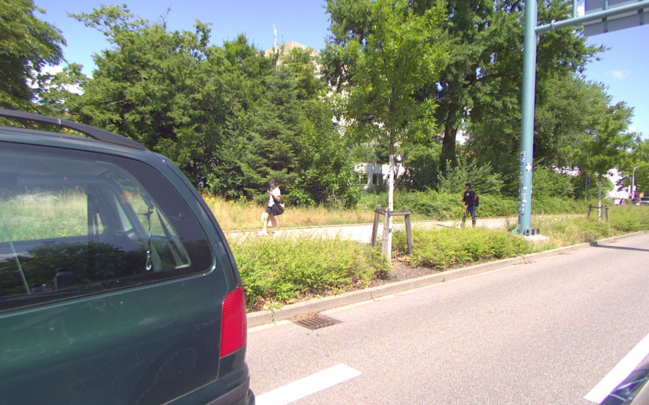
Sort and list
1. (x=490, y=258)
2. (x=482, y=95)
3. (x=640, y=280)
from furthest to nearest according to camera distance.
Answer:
1. (x=482, y=95)
2. (x=490, y=258)
3. (x=640, y=280)

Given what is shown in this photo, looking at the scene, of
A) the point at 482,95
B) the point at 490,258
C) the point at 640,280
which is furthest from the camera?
the point at 482,95

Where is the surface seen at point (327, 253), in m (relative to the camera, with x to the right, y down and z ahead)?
(0.04, 0.78, 6.49)

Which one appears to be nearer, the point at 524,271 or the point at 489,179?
the point at 524,271

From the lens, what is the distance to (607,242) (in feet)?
47.1

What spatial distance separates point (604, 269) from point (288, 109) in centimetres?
1417

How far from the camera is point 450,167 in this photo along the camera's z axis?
22422 millimetres

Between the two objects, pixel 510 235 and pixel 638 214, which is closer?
pixel 510 235

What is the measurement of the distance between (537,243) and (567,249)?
132cm

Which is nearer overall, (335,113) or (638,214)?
(335,113)

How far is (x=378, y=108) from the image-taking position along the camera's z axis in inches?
313

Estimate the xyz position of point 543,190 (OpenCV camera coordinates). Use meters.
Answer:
(15.19, -0.78, 29.40)

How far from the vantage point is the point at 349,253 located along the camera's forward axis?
6.42 meters

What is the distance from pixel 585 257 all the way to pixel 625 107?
32587mm

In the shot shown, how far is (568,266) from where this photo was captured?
9102 millimetres

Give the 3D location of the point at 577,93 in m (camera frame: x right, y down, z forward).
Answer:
(19.70, -8.23, 33.03)

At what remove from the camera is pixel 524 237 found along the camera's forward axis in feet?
35.1

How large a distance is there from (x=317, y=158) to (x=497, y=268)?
428 inches

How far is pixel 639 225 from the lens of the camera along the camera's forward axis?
18442mm

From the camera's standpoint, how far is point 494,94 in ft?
73.5

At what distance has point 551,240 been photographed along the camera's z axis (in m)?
11.7

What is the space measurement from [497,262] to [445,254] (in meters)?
1.49

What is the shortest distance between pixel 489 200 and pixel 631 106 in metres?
22.8
